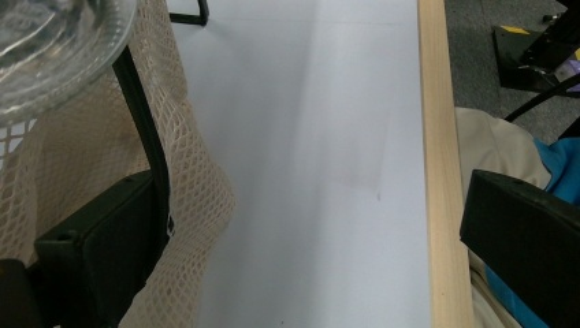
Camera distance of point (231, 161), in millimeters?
Around 248 mm

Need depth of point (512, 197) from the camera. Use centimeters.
Around 7.1 cm

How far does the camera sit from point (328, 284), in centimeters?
Around 20.5 cm

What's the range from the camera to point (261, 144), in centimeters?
Around 25.6 cm

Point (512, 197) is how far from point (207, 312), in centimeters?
Around 19.0 cm

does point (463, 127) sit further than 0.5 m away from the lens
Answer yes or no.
No

